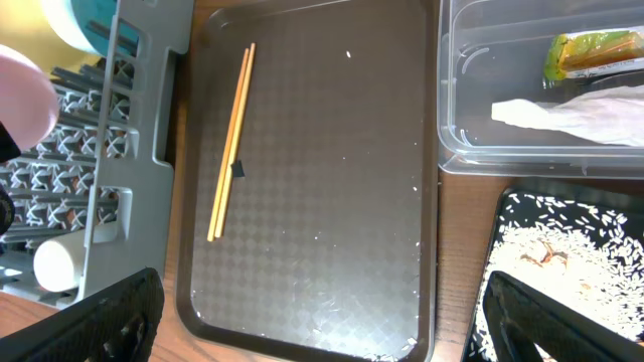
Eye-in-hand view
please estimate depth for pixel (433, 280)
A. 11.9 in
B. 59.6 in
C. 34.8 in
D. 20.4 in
A
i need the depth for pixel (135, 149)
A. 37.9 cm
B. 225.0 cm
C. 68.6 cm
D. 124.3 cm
A
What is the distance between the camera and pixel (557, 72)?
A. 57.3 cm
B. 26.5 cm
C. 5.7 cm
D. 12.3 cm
B
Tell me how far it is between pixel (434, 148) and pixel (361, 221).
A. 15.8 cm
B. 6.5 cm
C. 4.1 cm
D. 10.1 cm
D
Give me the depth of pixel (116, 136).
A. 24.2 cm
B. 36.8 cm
B
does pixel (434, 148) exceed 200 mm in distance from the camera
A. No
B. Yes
B
